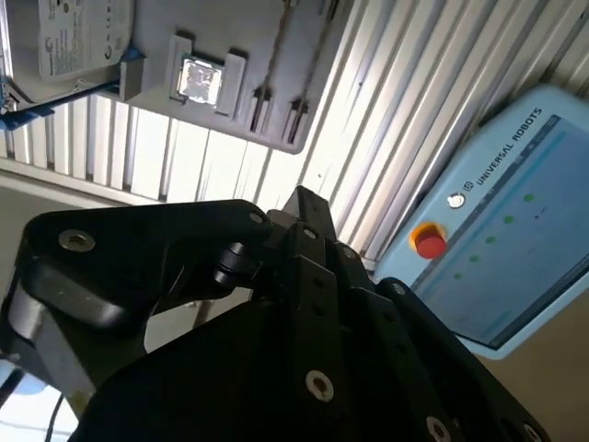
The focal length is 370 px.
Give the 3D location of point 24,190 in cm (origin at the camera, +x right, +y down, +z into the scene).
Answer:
(-29.8, -3.3, 39.8)

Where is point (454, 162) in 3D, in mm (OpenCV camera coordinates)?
(152, -55, 344)

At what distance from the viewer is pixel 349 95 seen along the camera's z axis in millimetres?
341

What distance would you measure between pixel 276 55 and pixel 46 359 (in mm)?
302

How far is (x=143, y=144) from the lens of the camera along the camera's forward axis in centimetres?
37.0

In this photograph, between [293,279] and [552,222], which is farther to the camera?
[552,222]

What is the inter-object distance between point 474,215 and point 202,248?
1.130ft

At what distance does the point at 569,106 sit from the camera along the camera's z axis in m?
0.310

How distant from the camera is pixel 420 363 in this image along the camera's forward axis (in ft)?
0.260

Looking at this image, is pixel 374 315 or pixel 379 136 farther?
pixel 379 136

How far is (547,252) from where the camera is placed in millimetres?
393

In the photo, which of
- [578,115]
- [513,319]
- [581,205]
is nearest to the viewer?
[578,115]

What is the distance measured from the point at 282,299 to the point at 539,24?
35.7cm

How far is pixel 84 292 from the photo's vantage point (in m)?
0.066

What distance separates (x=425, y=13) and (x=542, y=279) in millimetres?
318

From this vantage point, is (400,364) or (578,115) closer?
(400,364)

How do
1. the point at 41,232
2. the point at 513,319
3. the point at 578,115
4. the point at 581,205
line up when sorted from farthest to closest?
1. the point at 513,319
2. the point at 581,205
3. the point at 578,115
4. the point at 41,232

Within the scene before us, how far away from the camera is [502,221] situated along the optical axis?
374 mm

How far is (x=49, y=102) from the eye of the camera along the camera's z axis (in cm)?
23.1

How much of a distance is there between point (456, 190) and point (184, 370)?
0.344 metres

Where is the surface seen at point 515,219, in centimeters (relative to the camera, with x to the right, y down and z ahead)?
(22.9, -0.1, 37.3)

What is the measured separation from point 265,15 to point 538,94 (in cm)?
24.1

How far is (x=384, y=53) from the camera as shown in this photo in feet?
1.055
